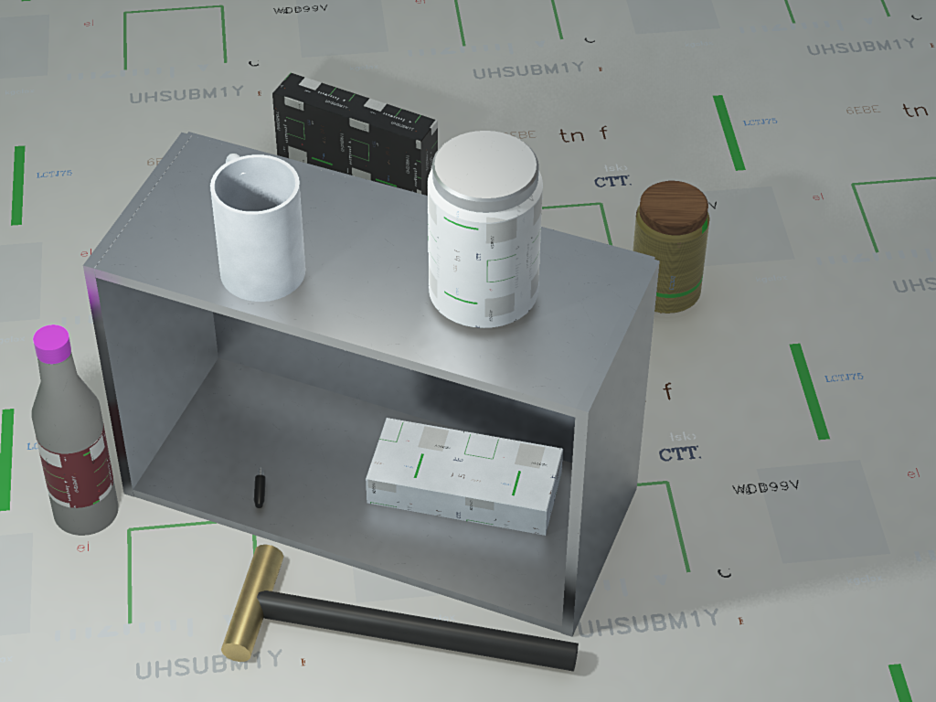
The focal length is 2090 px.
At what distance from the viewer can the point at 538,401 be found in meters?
1.633

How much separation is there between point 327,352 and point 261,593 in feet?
0.859

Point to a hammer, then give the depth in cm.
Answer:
(374,622), 181.6 cm

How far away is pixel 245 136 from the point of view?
2293mm

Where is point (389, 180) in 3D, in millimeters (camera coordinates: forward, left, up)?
(2203, 82, 180)

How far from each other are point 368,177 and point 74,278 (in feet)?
1.071

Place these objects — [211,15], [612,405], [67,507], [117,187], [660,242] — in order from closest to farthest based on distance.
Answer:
[612,405]
[67,507]
[660,242]
[117,187]
[211,15]

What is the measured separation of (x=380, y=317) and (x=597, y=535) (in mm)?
289

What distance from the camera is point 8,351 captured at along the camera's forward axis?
2068 millimetres

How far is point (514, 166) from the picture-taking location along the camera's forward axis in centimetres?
160.4

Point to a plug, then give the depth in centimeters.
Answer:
(260, 488), 192.3 centimeters

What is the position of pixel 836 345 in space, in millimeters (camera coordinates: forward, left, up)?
(2079, -367, 5)

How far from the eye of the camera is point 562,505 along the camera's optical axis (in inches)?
75.76

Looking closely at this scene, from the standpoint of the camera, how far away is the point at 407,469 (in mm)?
1906

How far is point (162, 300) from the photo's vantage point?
187.9 cm

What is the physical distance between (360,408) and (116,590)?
0.978ft

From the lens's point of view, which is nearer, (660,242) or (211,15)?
(660,242)

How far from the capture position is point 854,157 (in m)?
2.274
